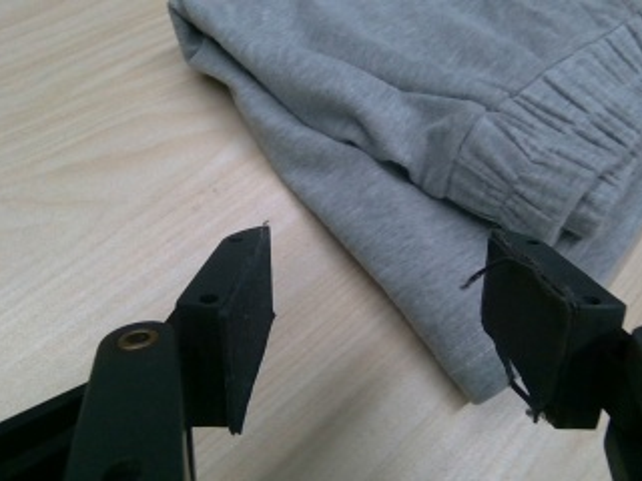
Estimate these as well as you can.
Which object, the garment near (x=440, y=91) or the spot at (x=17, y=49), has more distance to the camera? spot at (x=17, y=49)
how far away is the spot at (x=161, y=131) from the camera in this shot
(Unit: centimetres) 18.2
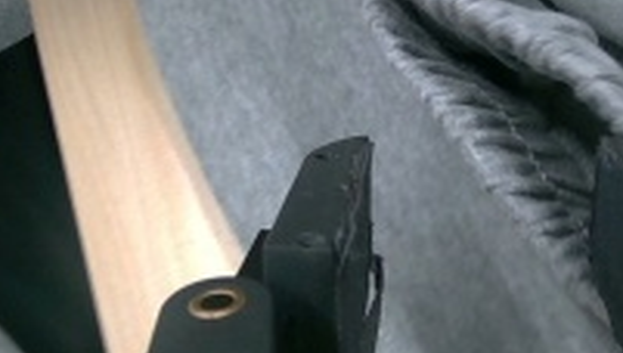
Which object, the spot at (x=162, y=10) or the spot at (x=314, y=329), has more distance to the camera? spot at (x=162, y=10)
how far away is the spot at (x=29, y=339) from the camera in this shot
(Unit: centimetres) 24.9
